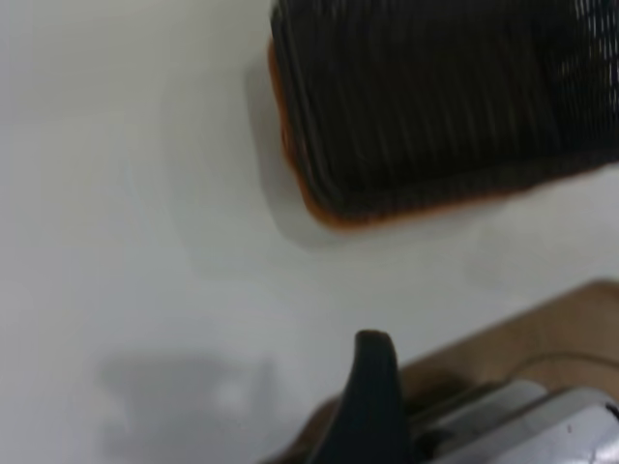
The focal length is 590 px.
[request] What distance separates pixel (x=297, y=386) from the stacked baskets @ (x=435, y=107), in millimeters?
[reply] about 313 mm
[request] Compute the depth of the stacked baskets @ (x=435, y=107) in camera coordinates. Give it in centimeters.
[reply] about 61.1 cm
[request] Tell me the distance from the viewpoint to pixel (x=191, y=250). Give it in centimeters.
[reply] about 56.3 cm
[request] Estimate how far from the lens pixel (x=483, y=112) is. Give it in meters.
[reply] about 0.622 m
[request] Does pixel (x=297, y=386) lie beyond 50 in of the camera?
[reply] nope
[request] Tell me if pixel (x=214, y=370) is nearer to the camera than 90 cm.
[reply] yep
